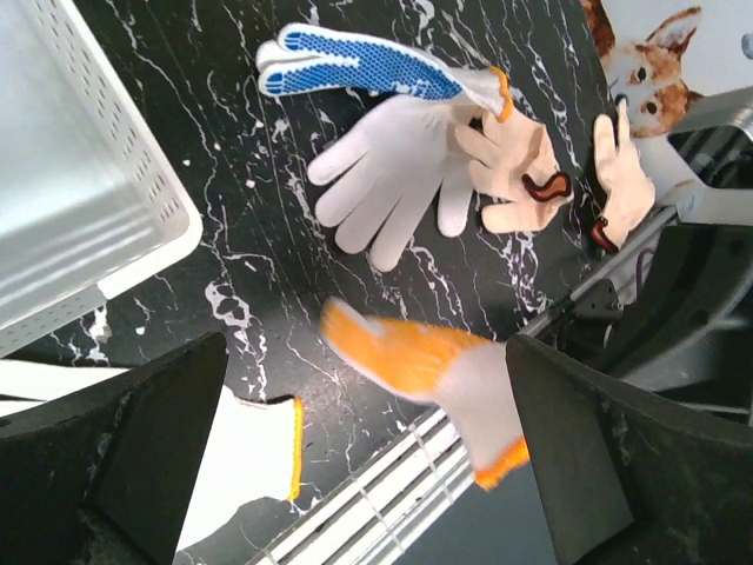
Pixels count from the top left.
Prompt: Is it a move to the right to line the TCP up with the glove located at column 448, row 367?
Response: Yes

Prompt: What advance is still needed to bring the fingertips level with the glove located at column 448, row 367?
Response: 2.7 cm

